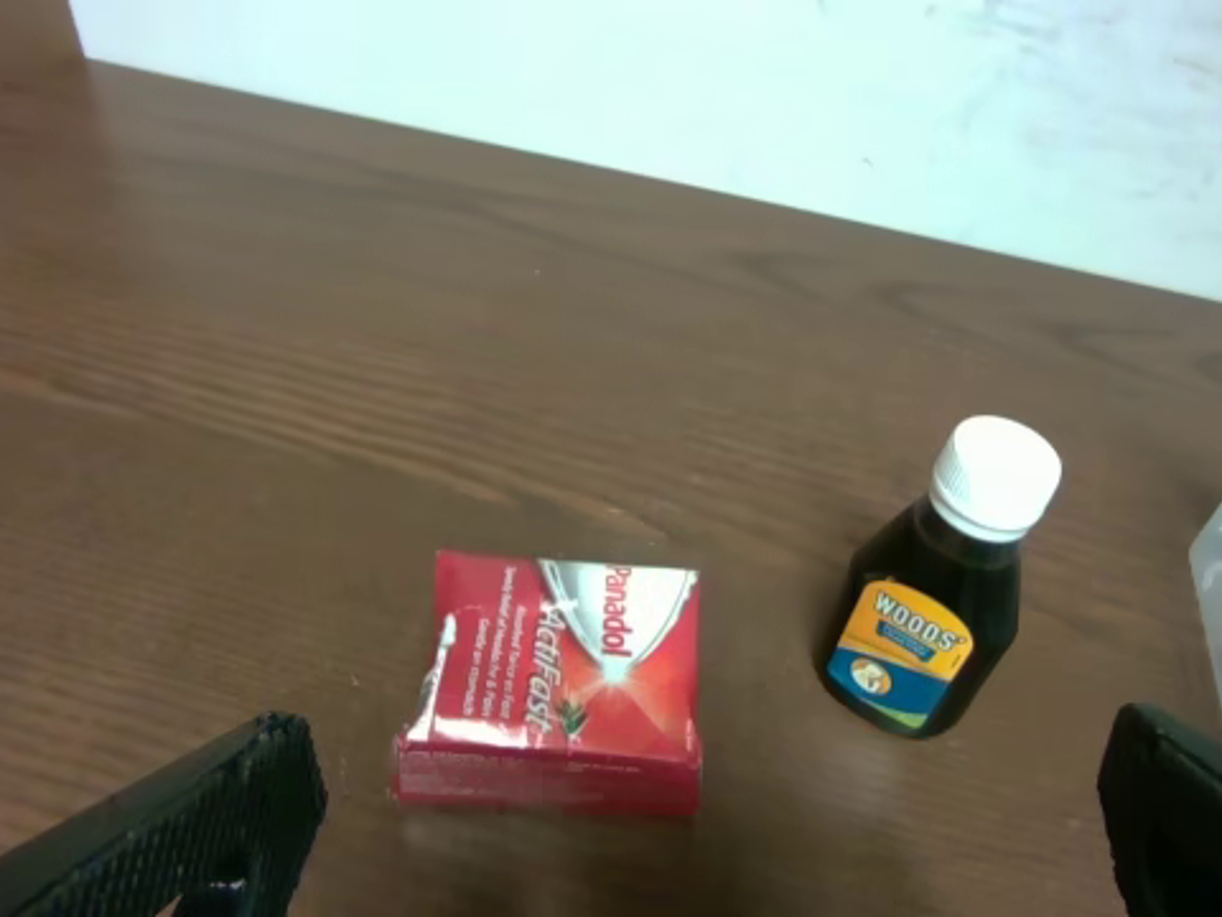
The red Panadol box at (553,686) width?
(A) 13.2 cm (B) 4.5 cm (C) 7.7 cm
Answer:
(C) 7.7 cm
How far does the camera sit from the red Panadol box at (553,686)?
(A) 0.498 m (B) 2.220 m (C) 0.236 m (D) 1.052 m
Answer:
(C) 0.236 m
